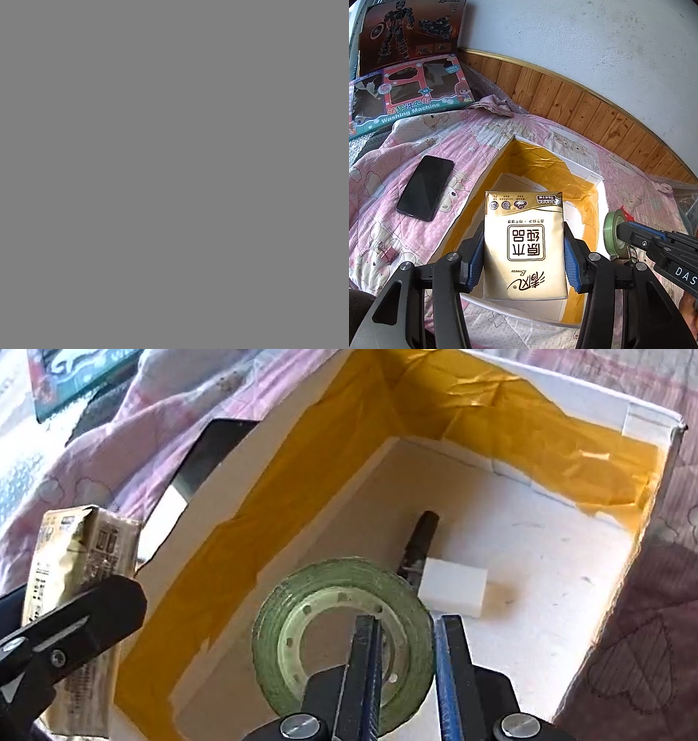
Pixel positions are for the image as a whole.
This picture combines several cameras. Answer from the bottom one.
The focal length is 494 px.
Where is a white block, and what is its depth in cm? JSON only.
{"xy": [456, 585], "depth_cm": 31.5}
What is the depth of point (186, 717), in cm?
30.7
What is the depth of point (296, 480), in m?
0.341
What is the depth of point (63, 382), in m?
0.533
